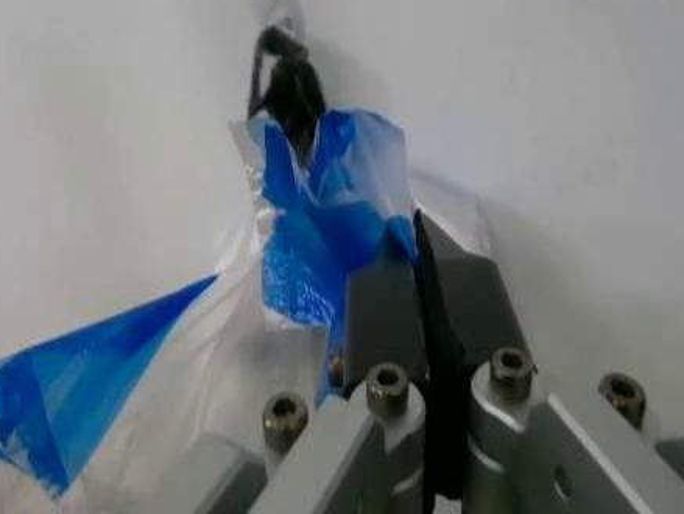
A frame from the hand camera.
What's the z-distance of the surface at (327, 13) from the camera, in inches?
Roughly 16.6 in
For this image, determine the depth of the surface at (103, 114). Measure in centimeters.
Roughly 53.3 cm
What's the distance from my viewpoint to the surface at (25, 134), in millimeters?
Roughly 579 mm
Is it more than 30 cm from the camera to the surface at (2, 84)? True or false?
True
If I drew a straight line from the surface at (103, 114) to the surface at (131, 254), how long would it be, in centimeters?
Roughly 11.8 cm
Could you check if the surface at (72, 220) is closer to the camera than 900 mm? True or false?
True
